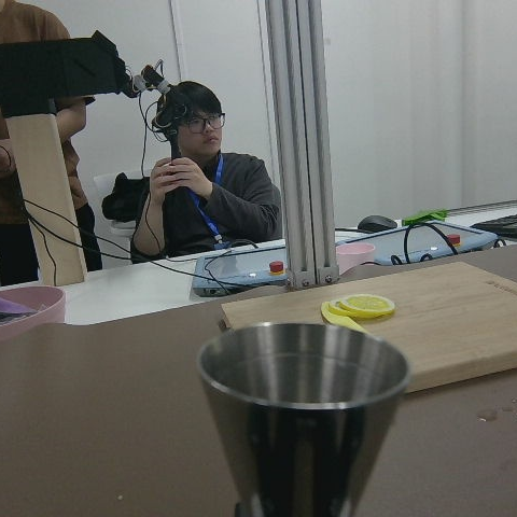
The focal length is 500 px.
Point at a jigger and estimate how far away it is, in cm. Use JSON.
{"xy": [297, 452], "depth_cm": 17.0}
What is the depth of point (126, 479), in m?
0.344
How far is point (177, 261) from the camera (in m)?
1.299
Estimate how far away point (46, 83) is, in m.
1.087
